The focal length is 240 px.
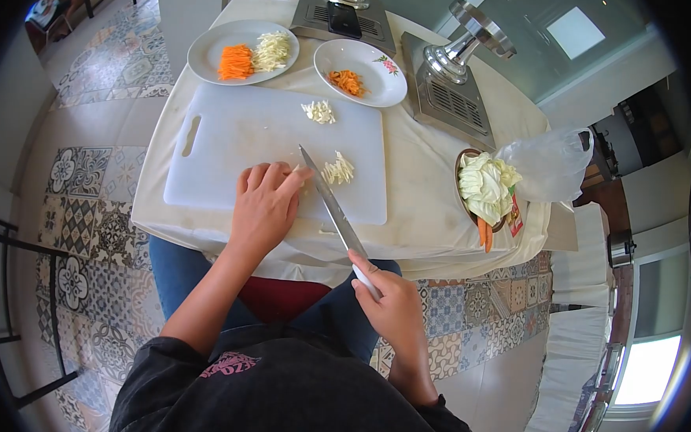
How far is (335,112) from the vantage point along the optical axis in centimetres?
40.5

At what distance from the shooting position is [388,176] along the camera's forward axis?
0.421 m

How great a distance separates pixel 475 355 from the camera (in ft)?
4.250

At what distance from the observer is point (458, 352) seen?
124.0 centimetres

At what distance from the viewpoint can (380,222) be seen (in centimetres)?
39.5

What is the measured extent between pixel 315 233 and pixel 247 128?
0.198 m

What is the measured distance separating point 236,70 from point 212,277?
341mm

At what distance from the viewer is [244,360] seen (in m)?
0.213

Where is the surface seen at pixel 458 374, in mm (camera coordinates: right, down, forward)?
(759, 1032, 1216)

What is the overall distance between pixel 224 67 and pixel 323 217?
0.323 m

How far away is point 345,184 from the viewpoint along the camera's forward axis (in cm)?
37.7

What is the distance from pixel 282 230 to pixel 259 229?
0.032 metres

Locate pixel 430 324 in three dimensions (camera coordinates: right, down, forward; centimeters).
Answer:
(48.6, 60.9, 121.7)

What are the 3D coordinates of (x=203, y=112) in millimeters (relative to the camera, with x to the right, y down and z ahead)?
(-229, -170, 319)

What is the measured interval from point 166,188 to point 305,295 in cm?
48.9

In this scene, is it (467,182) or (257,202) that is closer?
(257,202)

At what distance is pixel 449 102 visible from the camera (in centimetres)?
49.7

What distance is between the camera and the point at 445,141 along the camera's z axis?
514 millimetres

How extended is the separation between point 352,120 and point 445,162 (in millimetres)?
223

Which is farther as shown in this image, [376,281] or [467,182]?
[467,182]
